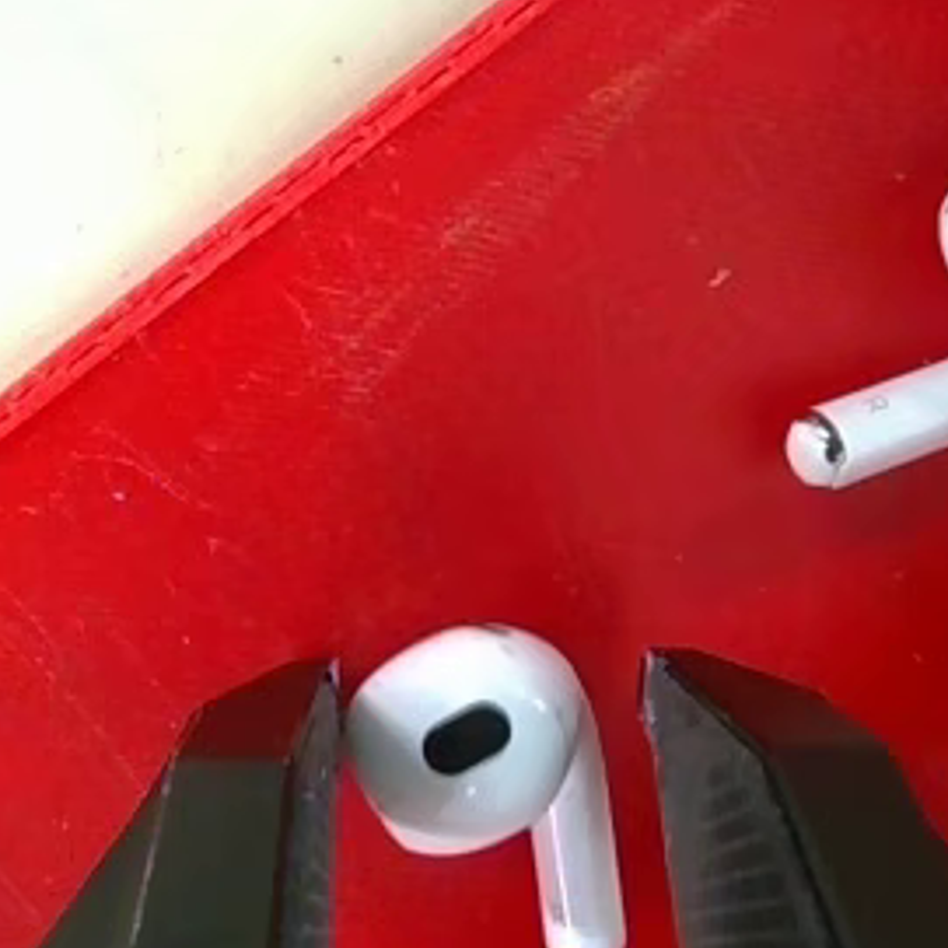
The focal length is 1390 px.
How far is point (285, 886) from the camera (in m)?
0.070
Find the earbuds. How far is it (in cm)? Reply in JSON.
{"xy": [480, 743], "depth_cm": 10.2}
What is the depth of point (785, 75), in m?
0.106
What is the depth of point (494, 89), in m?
0.102
